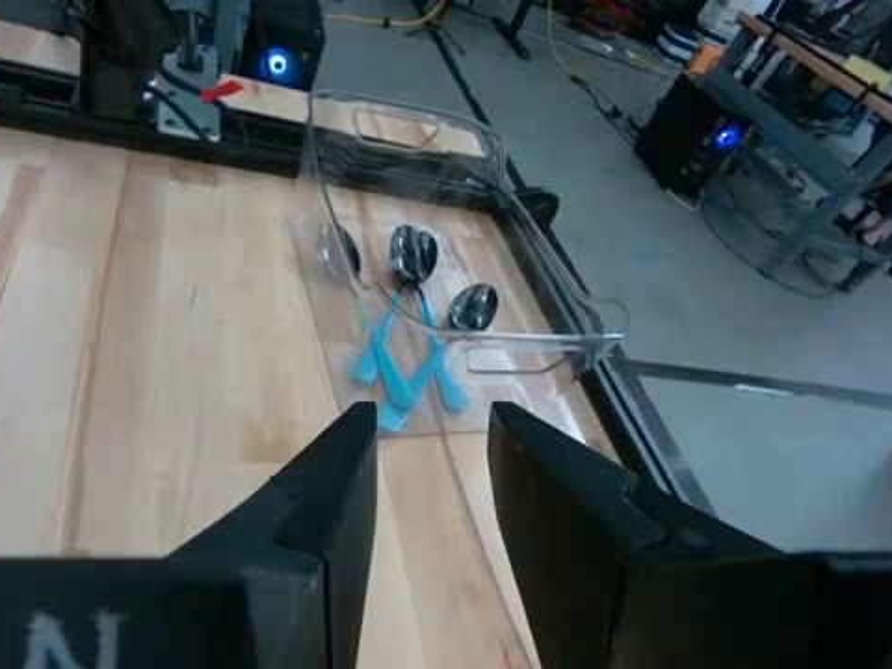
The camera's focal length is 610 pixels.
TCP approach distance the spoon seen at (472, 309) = 13.9 inches
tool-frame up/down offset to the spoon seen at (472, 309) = 3.8 inches down
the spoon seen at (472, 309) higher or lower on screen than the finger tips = higher
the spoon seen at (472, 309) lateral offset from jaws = 2.1 inches to the right
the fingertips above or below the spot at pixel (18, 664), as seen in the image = above
